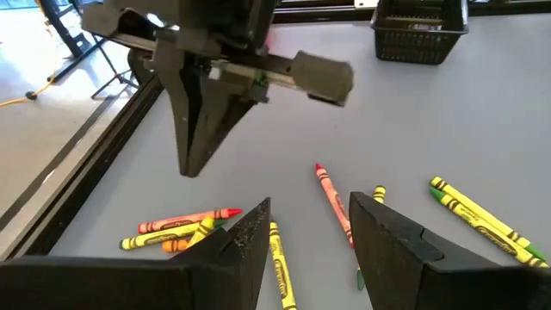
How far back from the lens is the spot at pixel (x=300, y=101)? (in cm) In this image, the depth of the spot at pixel (x=300, y=101) is roughly 35.2 centimetres.
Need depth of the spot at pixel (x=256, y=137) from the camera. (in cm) The camera's distance to the spot at pixel (x=256, y=137) comes out to 31.5 centimetres.
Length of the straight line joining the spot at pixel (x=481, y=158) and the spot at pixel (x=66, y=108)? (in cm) From the spot at pixel (x=481, y=158) to the spot at pixel (x=66, y=108) it is 236.7 centimetres.
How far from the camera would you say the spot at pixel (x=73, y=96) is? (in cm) The depth at the spot at pixel (x=73, y=96) is 200.1 centimetres.
